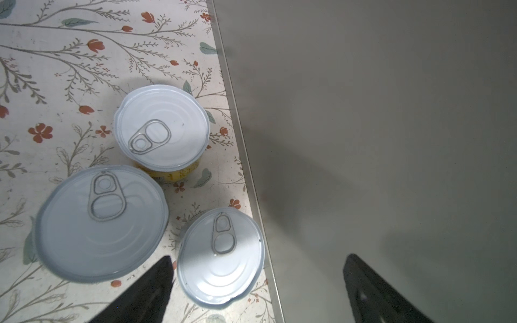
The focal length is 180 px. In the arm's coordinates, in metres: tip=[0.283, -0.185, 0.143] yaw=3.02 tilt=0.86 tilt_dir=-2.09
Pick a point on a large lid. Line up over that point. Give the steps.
Large lid: pixel (221, 249)
Going straight down, the gripper lands at: (223, 250)
Offset right in the image ≈ -0.002 m
Offset up in the image ≈ 0.001 m
Image right, in the arm's axes = (cos(yaw), sin(yaw)) = (cos(3.02), sin(3.02)) = (-0.993, 0.121)
Image up, in the arm's axes = (-sin(yaw), cos(yaw)) = (-0.121, -0.993)
Move = offset right × image right + offset up × image up = -0.002 × (-0.993, 0.121) + 0.001 × (-0.121, -0.993) = (0.002, -0.001) m
New position = tip + move = (0.283, -0.185) + (0.002, -0.001) = (0.285, -0.186) m
Distance to move = √(0.002² + (-0.001)²) = 0.002 m
Lined up before moving (within 0.02 m)? 0.002 < 0.02, so yes
